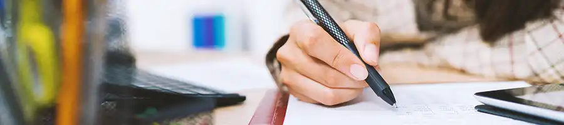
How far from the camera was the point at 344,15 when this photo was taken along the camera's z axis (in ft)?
1.94

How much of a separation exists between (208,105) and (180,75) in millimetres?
274

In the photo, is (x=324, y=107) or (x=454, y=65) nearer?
(x=324, y=107)

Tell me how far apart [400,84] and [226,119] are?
0.62ft

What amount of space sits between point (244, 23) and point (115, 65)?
948mm

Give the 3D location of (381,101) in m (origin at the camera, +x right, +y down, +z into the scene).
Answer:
(0.07, 0.03, 0.34)

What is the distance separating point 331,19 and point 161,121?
14cm

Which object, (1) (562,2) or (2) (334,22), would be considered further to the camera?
(1) (562,2)

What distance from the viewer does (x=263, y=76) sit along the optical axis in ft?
1.91

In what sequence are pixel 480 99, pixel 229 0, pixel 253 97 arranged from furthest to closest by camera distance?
pixel 229 0, pixel 253 97, pixel 480 99

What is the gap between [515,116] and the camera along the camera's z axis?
0.27 metres

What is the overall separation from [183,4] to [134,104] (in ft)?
3.13

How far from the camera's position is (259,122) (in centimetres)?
30

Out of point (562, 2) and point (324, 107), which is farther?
point (562, 2)

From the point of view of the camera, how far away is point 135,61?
0.24 m

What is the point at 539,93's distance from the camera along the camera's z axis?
29 cm

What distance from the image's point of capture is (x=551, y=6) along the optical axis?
0.51 metres

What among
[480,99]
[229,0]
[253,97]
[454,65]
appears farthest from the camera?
[229,0]

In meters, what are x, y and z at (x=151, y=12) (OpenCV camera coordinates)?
(-0.32, -0.12, 1.16)

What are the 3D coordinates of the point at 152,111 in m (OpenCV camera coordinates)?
(-0.07, 0.03, 0.26)

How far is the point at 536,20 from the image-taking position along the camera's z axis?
52 cm

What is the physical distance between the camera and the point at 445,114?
11.6 inches

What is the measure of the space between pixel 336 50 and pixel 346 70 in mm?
16
